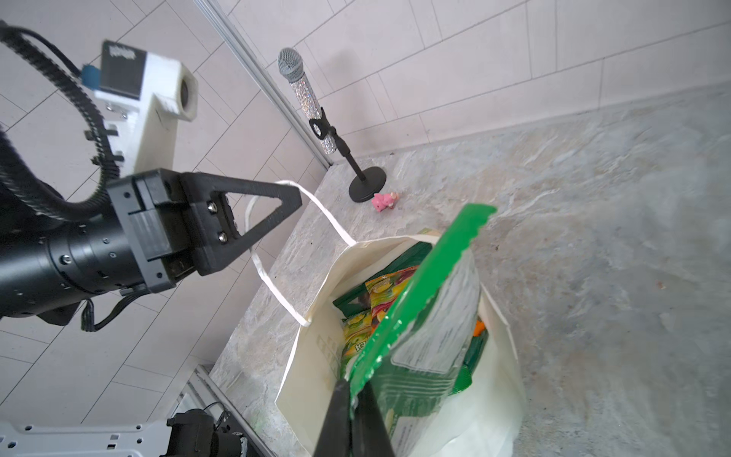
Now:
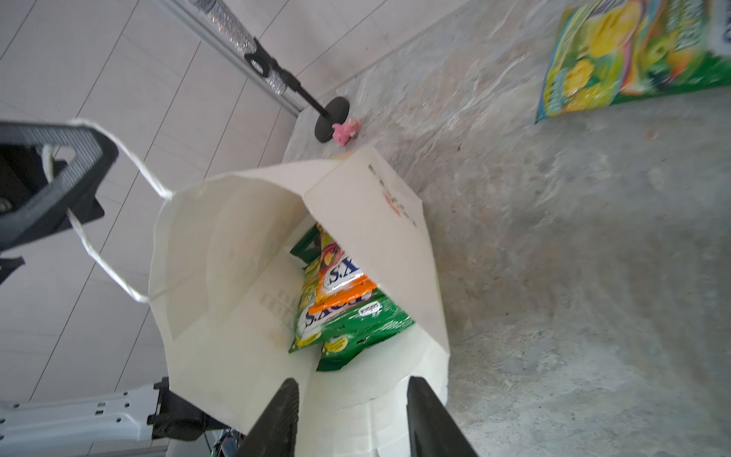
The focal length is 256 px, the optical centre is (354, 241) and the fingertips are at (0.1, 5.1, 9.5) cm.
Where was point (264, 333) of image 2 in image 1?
[320, 374]
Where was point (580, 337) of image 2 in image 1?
[612, 443]
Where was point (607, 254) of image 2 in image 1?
[631, 374]
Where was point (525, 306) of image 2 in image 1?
[561, 405]
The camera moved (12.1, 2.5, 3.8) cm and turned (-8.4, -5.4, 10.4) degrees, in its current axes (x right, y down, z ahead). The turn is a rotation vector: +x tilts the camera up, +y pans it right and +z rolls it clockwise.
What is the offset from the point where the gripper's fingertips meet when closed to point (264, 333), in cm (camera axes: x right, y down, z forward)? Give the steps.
In image 1: (320, 374)
Lens distortion: small
Corrected for the turn = (320, 374) rotated by (8.4, 5.4, -10.4) degrees = (365, 331)
Disparity in x = 365 − 264 = 101 px
Pixels from centre = 365 − 354 = 11 px
Depth = (focal length × move right − pixels from centre × move ahead) ÷ disparity = (256 × 12.1 − 11 × 3.8) ÷ 101 = (3097.6 − 41.8) ÷ 101 = 3055.8 ÷ 101 = 30.3 cm
Right of the camera ≈ -10.6 cm
Down from the camera ≈ 10.1 cm
From the fingertips = (right, down, depth) − fingertips = (-10.6, 10.1, 30.3) − (0.1, 5.1, 9.5) = (-10.7, 5.0, 20.8) cm
If I closed now, would that point be between the fingertips? no
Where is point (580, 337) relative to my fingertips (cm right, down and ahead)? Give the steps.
In image 1: (612, 443)
Lens distortion: small
Corrected for the turn = (612, 443) rotated by (8.4, 5.4, -10.4) degrees = (669, 355)
Disparity in x = 669 − 580 = 89 px
Pixels from centre = 669 − 354 = 315 px
Depth = (focal length × move right − pixels from centre × move ahead) ÷ disparity = (256 × 12.1 − 315 × 3.8) ÷ 89 = (3097.6 − 1197) ÷ 89 = 1900.6 ÷ 89 = 21.4 cm
Right of the camera ≈ 19.0 cm
Down from the camera ≈ 7.5 cm
From the fingertips = (right, down, depth) − fingertips = (19.0, 7.5, 21.4) − (0.1, 5.1, 9.5) = (18.9, 2.4, 11.9) cm
If I closed now, would that point be between the fingertips? no
